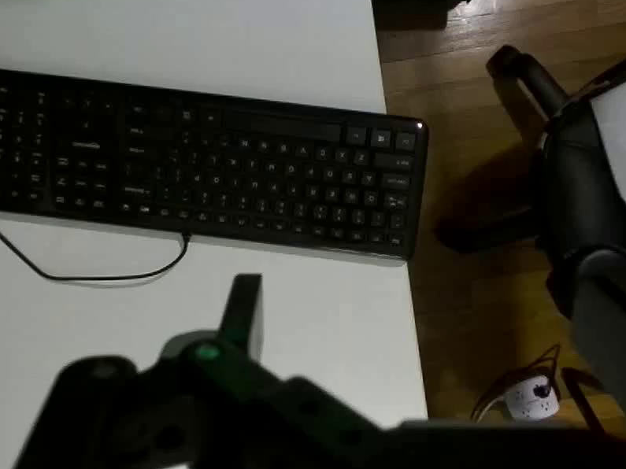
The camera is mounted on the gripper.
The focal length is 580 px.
Question: Taking depth into account, what's the distance between pixel (x=506, y=308) and pixel (x=17, y=234)?
Answer: Approximately 101.1 centimeters.

Question: Which is closer to where the photo was taken from, the keyboard at (x=175, y=159) or pixel (x=469, y=92)? If it isn't there, say 'N/A'.
Answer: The keyboard at (x=175, y=159).

